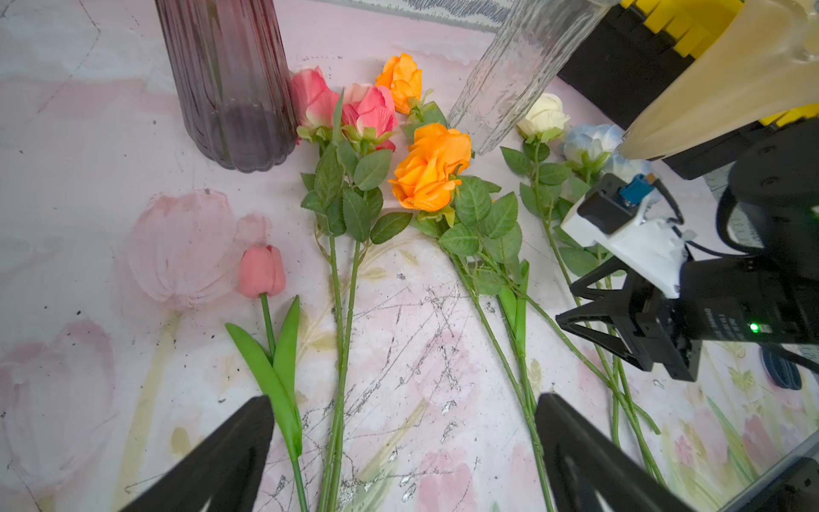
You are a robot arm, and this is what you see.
### right of the claw: the pink rose seen at <368, 111>?
no

### Relative to the gripper, where exactly is the orange tulip seen at <399, 77>: left/right, above/below, ahead/behind? In centimeters, please.
0.5cm left, 10.4cm up, 33.1cm forward

### Does the pink tulip seen at <262, 278> lie on the left-hand or right-hand side of the gripper?
left

### Is the pink rose seen at <368, 111> higher or lower than the gripper's aim point in the wrist camera, and by what distance? In centimeters, please.
7.2cm up

### How far back from the lens is the pink tulip seen at <262, 278>? In centimeters, please.
around 24.0cm

### How much more must the gripper move forward for its fingers to be level with the pink rose seen at <368, 111>? In centimeters, please.
around 28.0cm

